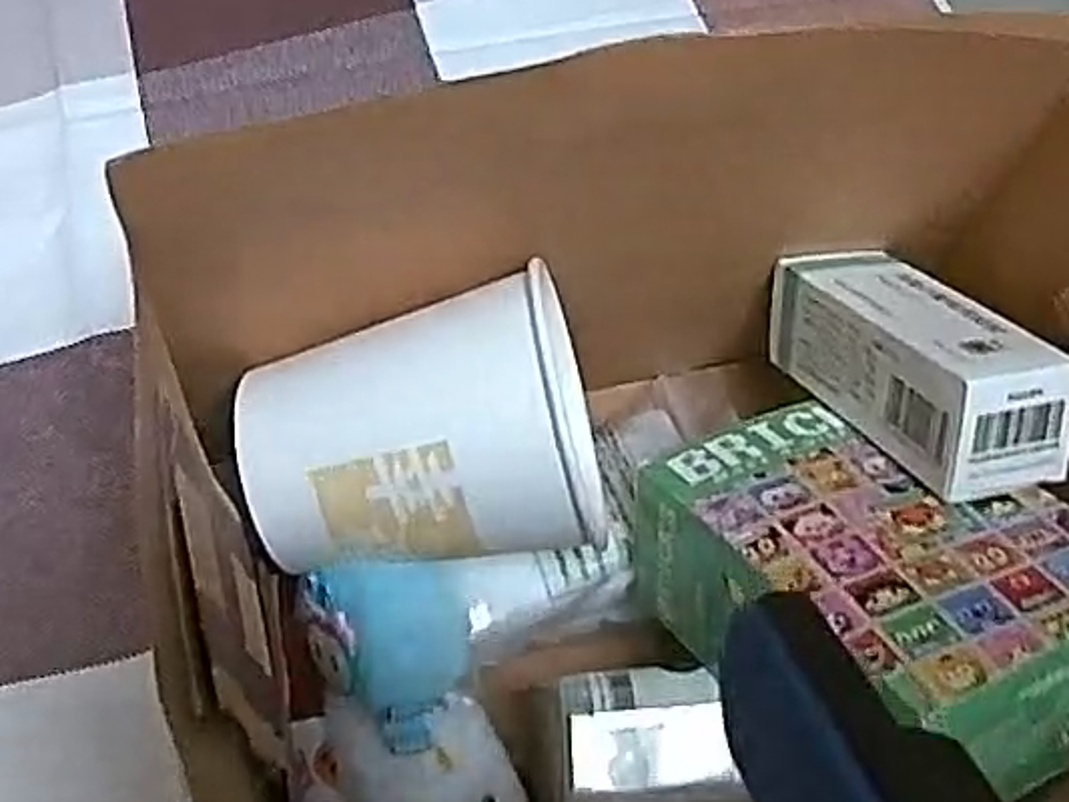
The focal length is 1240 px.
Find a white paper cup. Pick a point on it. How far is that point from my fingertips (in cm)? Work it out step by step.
Where the fingertips would meet: at (366, 601), depth ≈ 13.1 cm
White paper cup: at (442, 432), depth ≈ 25.7 cm
Forward = object depth - fingertip depth = 25.7 - 13.1 = 12.6 cm
Right of the fingertips ≈ 1.6 cm
Down from the fingertips ≈ -0.3 cm
Total distance = √(forward² + right² + down²) = √(12.6² + 1.6² + (-0.3)²) = 12.7 cm
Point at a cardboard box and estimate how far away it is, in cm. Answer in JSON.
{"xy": [987, 151], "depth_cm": 28.0}
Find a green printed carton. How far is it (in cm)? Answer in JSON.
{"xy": [787, 496], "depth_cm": 27.1}
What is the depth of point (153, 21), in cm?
43.8
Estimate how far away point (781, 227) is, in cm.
30.1
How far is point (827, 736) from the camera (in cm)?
9.0
